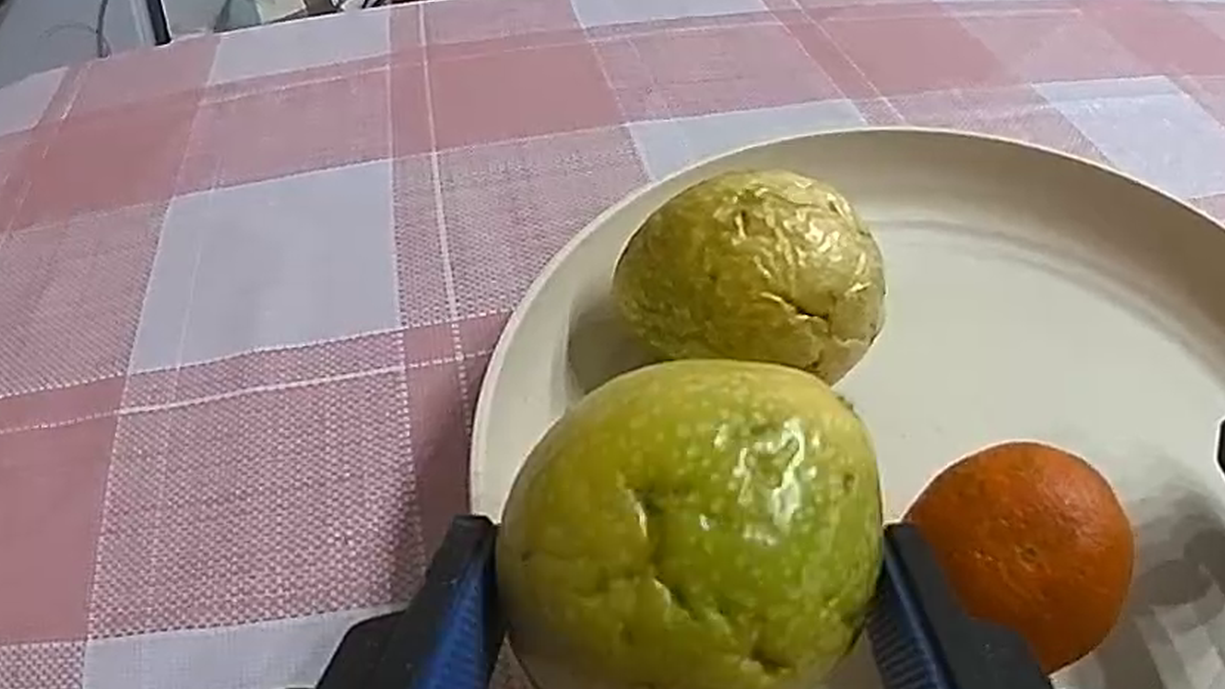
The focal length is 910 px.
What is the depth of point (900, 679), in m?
0.100
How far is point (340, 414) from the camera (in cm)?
19.0
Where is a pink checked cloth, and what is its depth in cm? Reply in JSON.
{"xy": [107, 408], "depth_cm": 18.6}
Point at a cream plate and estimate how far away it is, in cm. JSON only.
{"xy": [1067, 308], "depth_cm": 21.5}
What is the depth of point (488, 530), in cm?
11.5
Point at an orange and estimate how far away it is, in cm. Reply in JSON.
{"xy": [1026, 528], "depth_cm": 12.9}
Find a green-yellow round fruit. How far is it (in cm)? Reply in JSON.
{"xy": [690, 541], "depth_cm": 9.7}
